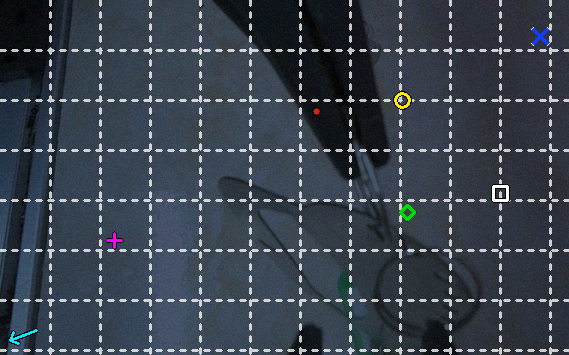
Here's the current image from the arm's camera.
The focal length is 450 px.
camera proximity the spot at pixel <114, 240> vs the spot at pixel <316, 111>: The spot at pixel <316, 111>
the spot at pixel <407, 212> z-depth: 265 millimetres
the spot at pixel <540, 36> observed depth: 283 millimetres
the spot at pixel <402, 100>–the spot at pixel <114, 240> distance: 192 millimetres
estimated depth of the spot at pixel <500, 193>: 257 millimetres
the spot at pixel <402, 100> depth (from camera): 288 millimetres
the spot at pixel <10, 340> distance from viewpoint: 294 millimetres
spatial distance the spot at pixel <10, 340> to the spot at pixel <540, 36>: 368 millimetres
